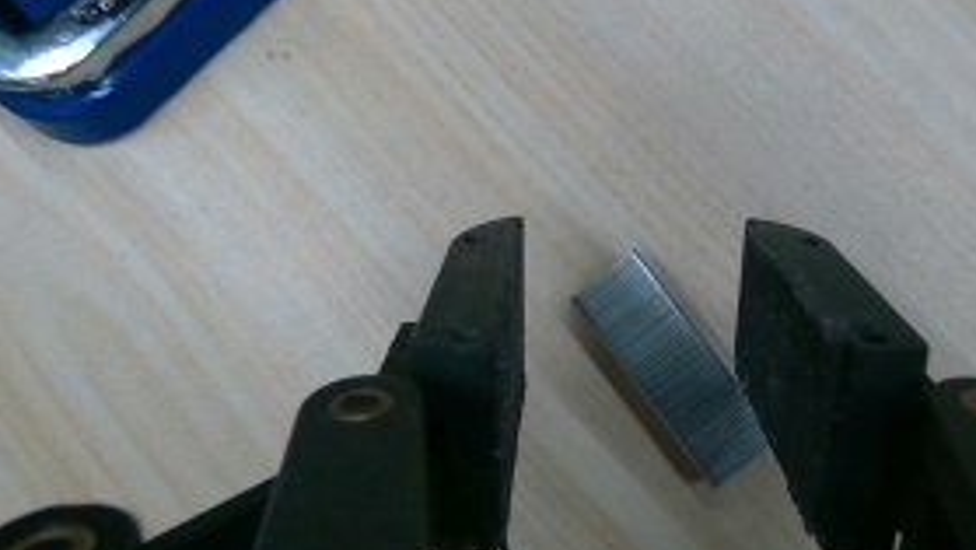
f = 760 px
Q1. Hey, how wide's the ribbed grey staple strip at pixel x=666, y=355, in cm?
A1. ~1.3 centimetres

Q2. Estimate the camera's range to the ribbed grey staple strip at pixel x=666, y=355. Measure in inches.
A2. ~4.5 inches

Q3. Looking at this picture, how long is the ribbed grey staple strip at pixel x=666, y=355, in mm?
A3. ~34 millimetres

